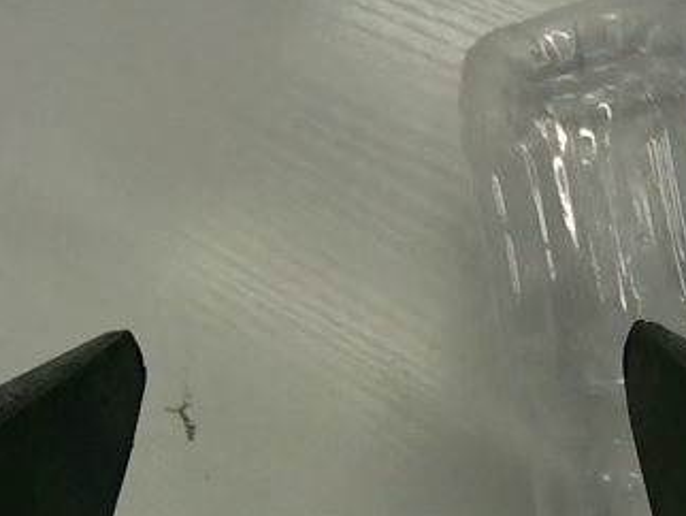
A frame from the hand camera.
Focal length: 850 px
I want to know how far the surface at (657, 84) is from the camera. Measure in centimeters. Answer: Roughly 22.1 centimeters
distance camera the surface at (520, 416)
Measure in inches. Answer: Roughly 9.3 inches
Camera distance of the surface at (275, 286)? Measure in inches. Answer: Roughly 10.4 inches
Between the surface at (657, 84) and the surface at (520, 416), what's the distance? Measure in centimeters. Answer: Roughly 10.0 centimeters
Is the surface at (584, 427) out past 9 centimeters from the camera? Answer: Yes
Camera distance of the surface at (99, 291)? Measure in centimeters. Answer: Roughly 28.6 centimeters
